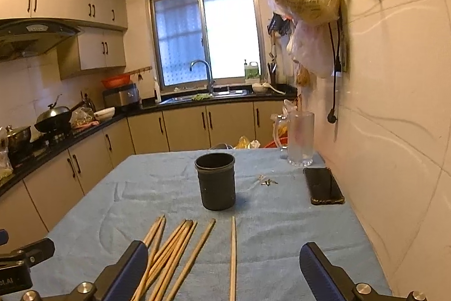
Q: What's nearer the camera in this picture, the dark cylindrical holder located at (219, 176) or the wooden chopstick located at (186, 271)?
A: The wooden chopstick is nearer the lens.
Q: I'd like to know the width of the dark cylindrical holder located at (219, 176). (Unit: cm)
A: Looks like 7.0 cm.
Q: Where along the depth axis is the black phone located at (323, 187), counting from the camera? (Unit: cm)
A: Maybe 47.4 cm.
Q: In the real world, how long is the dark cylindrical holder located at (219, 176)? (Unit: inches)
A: About 4.9 in.
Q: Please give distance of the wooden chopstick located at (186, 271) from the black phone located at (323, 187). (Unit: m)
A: Close to 0.357 m.
